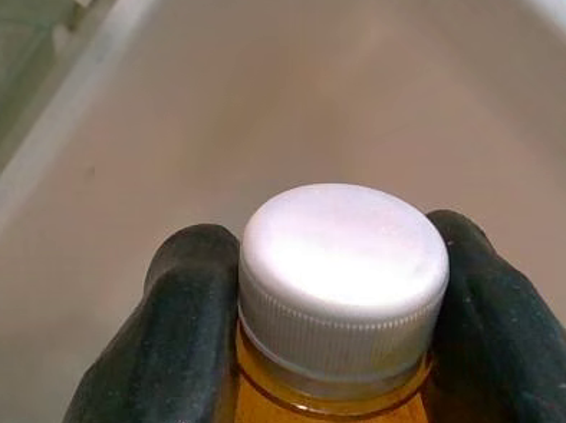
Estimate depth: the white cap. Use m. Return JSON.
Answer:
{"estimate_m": 0.07}
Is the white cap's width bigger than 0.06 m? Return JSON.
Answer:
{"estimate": false}
